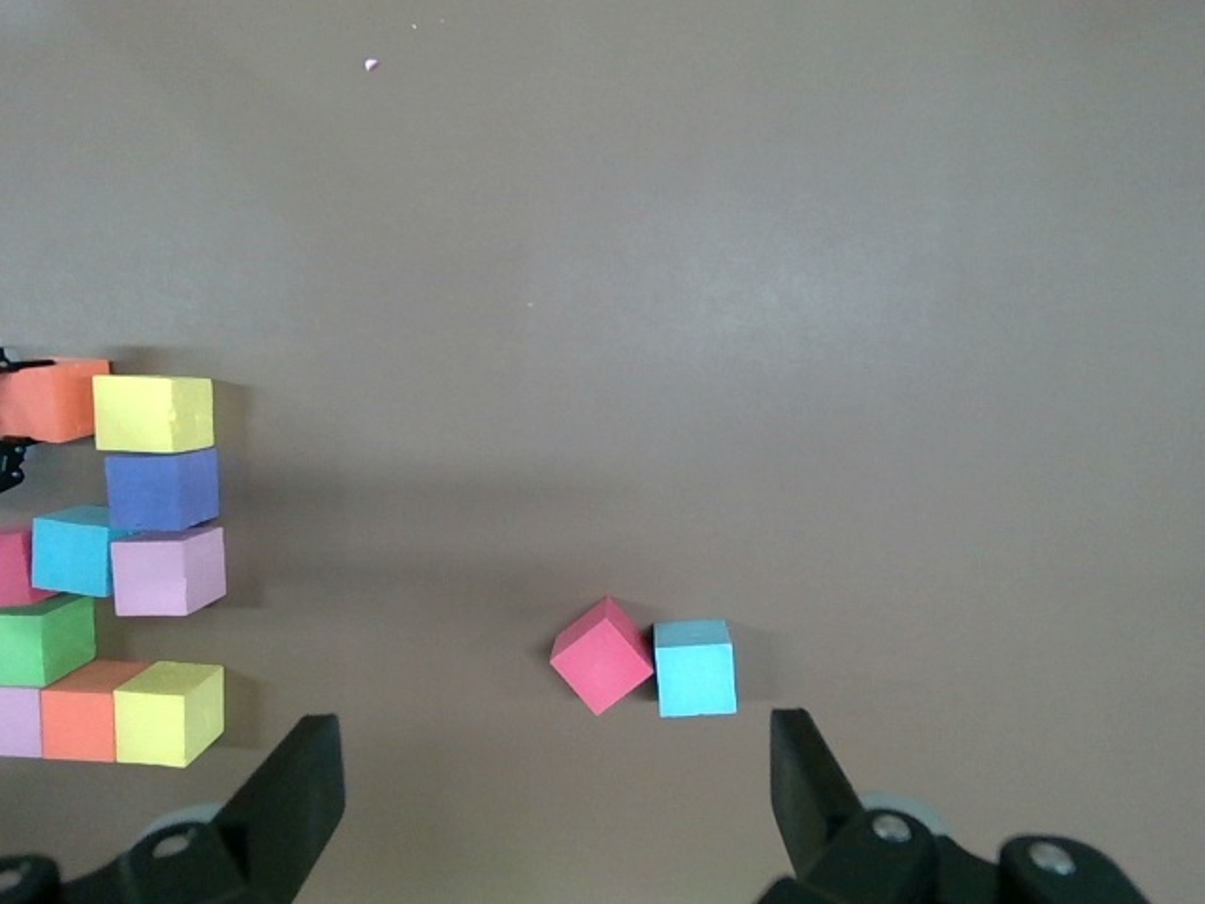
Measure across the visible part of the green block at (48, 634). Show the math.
Real size ~ 6.8 cm
Edges: (48, 599), (48, 684)
Size in pixels = 684 - 599 = 85 px
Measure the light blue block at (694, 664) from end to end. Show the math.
Real size ~ 7.3 cm
Edges: (692, 622), (698, 714)
Size in pixels = sqrt((698 - 692)**2 + (714 - 622)**2) = 92 px
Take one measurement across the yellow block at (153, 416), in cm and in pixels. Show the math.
Real size ~ 5.8 cm
Edges: (153, 377), (153, 452)
Size in pixels = 452 - 377 = 75 px
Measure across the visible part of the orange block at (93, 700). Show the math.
Real size ~ 8.2 cm
Edges: (89, 759), (96, 659)
Size in pixels = sqrt((96 - 89)**2 + (759 - 659)**2) = 100 px
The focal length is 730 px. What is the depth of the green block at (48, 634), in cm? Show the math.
Distance = focal length * real size / size in pixels = 730 * 6.8 / 85 = 58.4 cm
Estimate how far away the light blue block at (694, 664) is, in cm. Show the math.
Distance = focal length * real size / size in pixels = 730 * 7.3 / 92 = 57.9 cm
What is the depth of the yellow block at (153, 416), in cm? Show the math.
Distance = focal length * real size / size in pixels = 730 * 5.8 / 75 = 56.5 cm
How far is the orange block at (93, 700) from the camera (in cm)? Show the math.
Distance = focal length * real size / size in pixels = 730 * 8.2 / 100 = 59.9 cm
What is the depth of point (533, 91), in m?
0.583
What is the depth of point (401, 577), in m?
0.631
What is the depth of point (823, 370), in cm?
59.9
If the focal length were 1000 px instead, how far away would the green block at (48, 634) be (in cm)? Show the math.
Distance = focal length * real size / size in pixels = 1000 * 6.8 / 85 = 80.0 cm
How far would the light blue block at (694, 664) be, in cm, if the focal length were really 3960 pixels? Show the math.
Distance = focal length * real size / size in pixels = 3960 * 7.3 / 92 = 314.2 cm
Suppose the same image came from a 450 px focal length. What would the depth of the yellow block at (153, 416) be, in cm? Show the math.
Distance = focal length * real size / size in pixels = 450 * 5.8 / 75 = 34.8 cm
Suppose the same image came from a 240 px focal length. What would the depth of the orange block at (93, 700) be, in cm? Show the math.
Distance = focal length * real size / size in pixels = 240 * 8.2 / 100 = 19.7 cm
